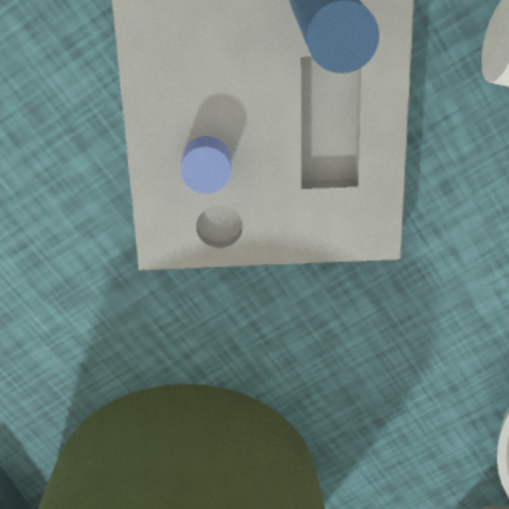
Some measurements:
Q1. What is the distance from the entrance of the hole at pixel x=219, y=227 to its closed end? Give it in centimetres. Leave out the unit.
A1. 0.5

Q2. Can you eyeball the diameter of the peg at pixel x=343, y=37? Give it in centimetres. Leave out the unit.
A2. 1.9

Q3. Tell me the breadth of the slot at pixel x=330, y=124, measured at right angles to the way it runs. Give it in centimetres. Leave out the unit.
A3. 2.2

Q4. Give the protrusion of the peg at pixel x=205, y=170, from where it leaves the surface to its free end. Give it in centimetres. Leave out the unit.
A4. 1.2

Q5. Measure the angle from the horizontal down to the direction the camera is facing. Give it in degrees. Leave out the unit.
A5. 62

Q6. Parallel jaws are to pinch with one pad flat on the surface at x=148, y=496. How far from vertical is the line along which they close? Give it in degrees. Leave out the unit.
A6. 90

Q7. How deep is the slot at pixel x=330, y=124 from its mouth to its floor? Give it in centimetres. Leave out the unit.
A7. 0.8

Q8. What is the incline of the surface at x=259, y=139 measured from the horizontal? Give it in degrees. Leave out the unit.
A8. 0

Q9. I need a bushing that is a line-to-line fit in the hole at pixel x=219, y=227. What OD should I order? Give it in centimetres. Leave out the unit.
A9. 1.8

